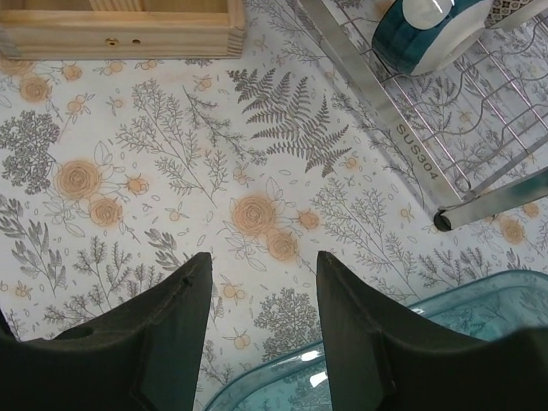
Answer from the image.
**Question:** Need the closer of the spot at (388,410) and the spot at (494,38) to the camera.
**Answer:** The spot at (388,410).

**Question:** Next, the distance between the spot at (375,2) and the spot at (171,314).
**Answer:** 51.5cm.

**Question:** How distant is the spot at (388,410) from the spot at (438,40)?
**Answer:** 36.5cm.

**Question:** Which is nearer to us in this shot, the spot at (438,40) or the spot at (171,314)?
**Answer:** The spot at (171,314).

